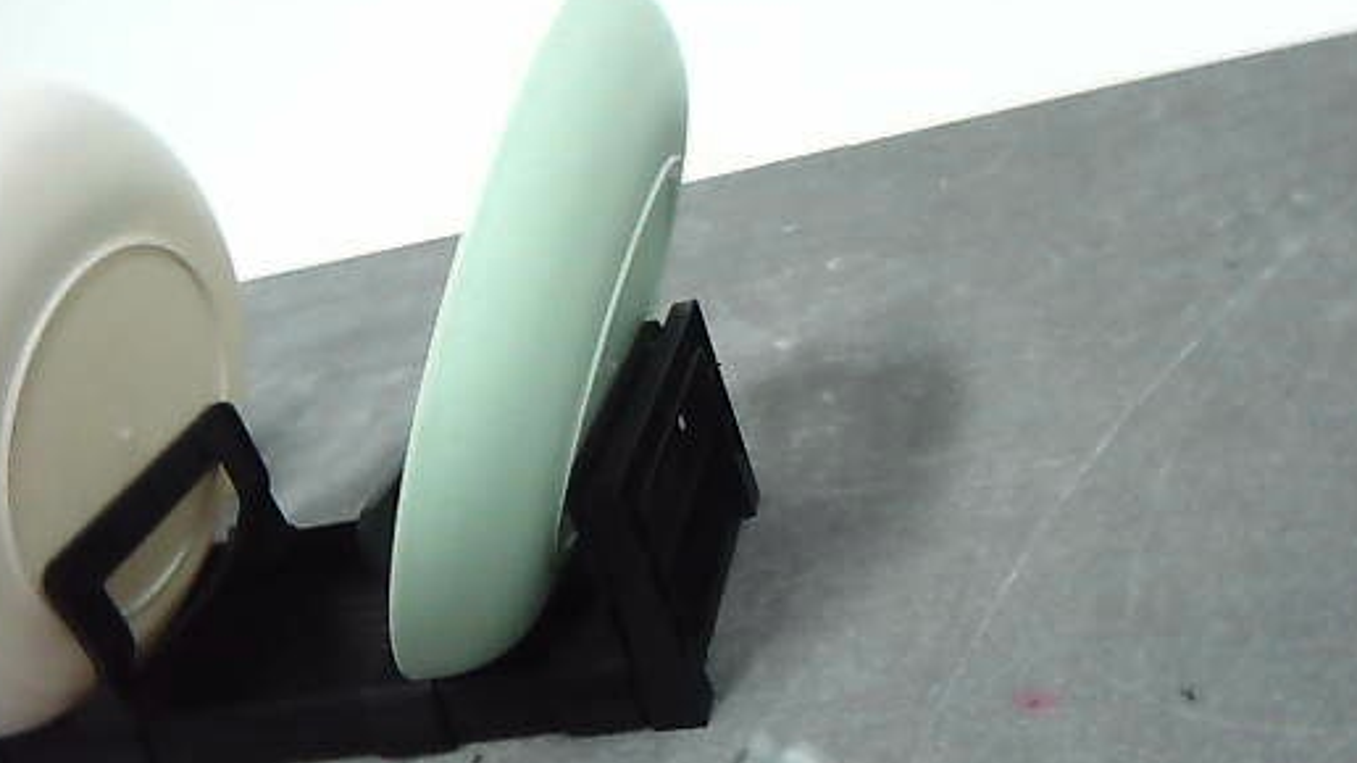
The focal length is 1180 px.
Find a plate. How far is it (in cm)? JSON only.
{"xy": [558, 264], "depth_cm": 25.0}
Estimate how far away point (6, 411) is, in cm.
30.9
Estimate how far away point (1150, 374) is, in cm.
41.9
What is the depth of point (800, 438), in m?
0.451
